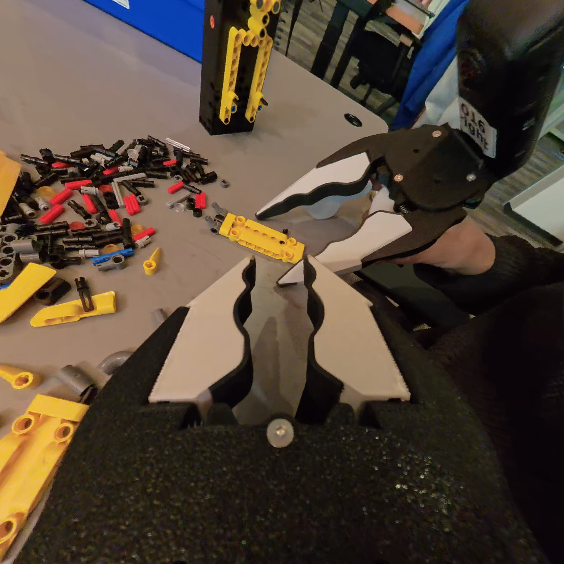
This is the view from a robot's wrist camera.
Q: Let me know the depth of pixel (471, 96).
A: Approx. 12.8cm.
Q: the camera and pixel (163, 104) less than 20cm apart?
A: No.
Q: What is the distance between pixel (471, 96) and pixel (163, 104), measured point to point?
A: Approx. 27.5cm.
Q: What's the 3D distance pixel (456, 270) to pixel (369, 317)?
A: Approx. 20.0cm.
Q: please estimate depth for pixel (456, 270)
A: Approx. 23.3cm.
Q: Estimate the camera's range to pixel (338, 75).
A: Approx. 204.9cm.
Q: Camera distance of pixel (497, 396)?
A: Approx. 16.8cm.
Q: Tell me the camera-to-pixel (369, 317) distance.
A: Approx. 9.0cm.
